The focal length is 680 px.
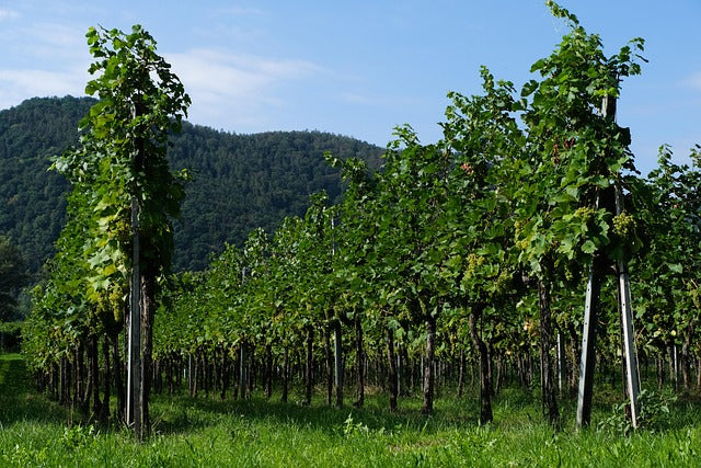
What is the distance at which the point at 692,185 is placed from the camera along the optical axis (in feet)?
56.5

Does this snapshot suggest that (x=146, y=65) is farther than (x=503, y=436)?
Yes

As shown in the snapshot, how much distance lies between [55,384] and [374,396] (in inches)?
748

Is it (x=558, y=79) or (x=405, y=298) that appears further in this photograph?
(x=405, y=298)

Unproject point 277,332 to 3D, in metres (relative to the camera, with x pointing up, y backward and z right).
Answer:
(-3.57, -24.45, -2.64)

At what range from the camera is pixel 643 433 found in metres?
6.87

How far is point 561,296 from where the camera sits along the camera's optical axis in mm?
13758

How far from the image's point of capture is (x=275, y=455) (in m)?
7.41

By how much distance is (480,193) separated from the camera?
12883 millimetres

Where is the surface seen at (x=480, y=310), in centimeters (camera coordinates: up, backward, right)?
(-141, -1242, 239)

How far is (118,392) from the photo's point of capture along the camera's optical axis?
1518cm

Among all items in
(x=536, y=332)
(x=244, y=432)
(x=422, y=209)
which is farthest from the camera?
(x=536, y=332)

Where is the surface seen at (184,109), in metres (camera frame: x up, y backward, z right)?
(1.91, -10.35, -2.54)

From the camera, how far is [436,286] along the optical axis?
1280 cm

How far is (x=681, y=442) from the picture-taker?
5758 millimetres

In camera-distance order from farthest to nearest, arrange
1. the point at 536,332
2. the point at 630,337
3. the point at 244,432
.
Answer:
the point at 536,332
the point at 244,432
the point at 630,337

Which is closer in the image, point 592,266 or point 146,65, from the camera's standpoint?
point 592,266

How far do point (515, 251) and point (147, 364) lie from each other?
6.01 meters

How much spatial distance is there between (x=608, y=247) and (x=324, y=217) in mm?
16301

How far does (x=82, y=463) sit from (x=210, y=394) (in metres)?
34.8

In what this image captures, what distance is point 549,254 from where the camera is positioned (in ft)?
25.5

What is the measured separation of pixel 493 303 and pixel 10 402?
20.6m

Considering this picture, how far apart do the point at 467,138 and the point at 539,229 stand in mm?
4924
